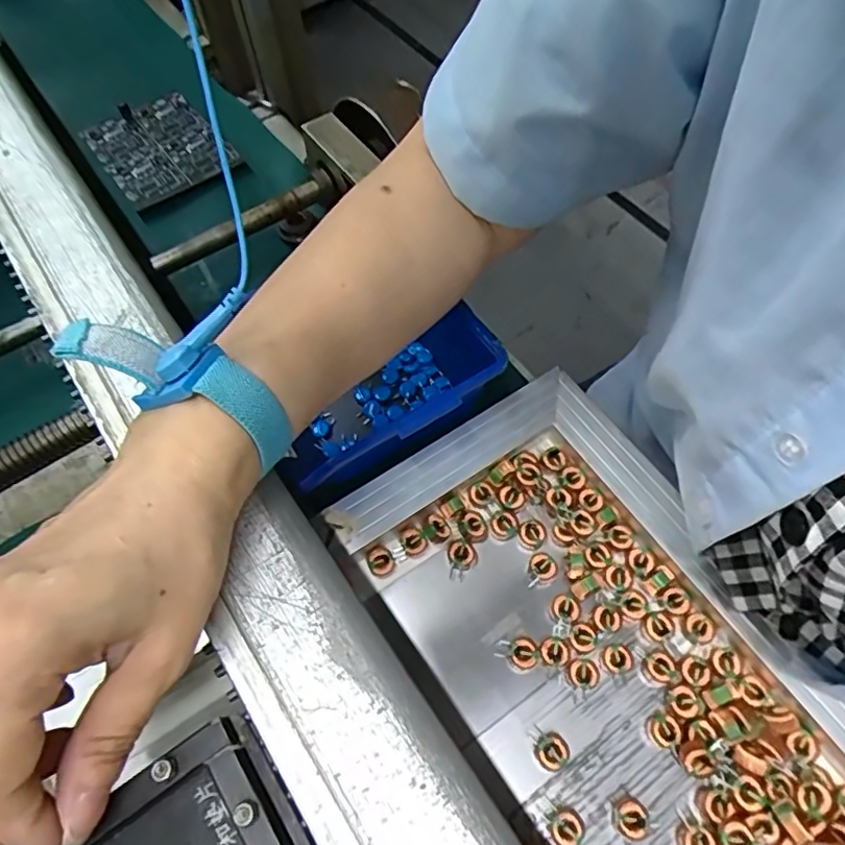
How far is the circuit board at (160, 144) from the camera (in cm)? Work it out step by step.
Endpoints: (105, 172), (207, 121)
Physical span ≈ 8.9 cm
Span in pixels = √((207 − 105)² + (172 − 121)²) = 114 px
Focal length ≈ 610 px
Distance = focal length × physical span ÷ span in pixels = 610 × 8.9 ÷ 114 = 47.6 cm
